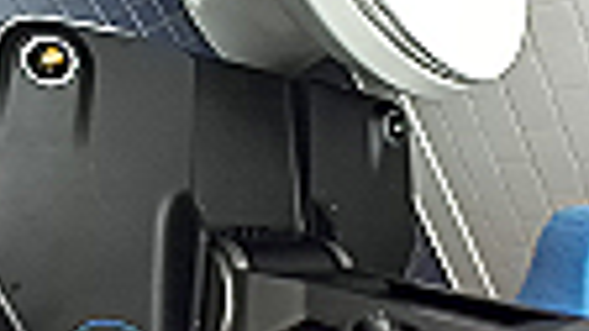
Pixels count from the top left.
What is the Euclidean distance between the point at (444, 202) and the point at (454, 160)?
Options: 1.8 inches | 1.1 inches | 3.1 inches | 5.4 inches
5.4 inches
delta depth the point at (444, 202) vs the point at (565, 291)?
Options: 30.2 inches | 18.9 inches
30.2 inches
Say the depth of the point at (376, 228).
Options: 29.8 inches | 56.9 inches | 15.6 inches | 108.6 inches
29.8 inches
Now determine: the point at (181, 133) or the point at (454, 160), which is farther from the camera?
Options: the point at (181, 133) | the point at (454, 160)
the point at (454, 160)
